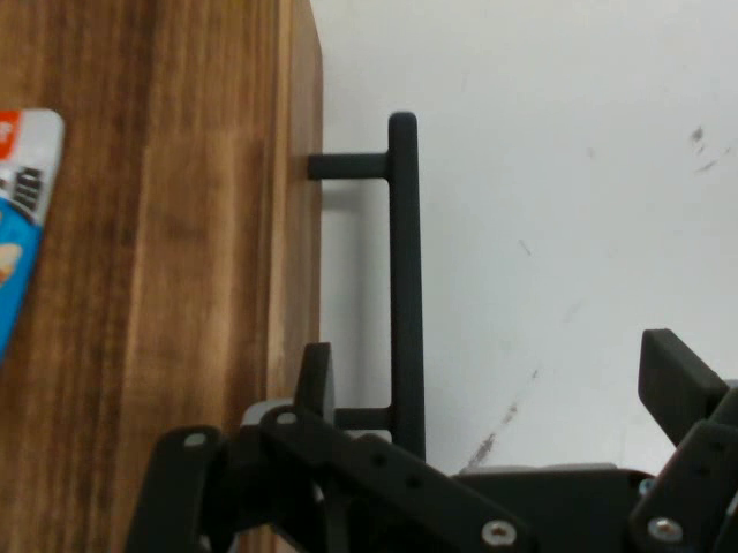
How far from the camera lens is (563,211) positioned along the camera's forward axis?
0.39 m

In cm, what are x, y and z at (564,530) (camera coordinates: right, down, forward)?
(2.9, 3.7, 10.3)

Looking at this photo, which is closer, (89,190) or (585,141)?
(89,190)

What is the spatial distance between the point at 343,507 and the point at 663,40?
396 millimetres

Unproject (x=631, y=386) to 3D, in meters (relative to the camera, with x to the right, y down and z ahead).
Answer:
(0.135, 0.057, 0.362)

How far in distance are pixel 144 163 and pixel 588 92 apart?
0.27m

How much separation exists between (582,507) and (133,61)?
250mm

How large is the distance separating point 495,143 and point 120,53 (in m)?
0.21

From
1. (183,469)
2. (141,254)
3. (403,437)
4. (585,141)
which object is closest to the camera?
(183,469)

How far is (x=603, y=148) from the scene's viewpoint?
402mm

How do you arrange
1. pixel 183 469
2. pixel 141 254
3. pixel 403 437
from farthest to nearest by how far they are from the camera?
pixel 403 437 → pixel 141 254 → pixel 183 469

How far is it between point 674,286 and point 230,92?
25.2cm

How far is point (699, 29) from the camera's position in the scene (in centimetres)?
41.9

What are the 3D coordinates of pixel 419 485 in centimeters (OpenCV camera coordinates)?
(0.8, 3.3, 10.9)

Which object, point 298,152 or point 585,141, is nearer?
point 298,152

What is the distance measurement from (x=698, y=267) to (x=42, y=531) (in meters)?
0.33

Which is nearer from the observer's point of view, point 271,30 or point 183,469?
point 183,469

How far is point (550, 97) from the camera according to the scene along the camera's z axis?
16.29 inches

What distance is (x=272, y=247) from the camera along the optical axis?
259 mm

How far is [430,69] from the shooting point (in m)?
0.42

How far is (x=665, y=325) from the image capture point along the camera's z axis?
37.0 cm

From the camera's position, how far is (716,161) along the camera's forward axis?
0.39m

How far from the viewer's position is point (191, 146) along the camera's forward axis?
27.2 centimetres
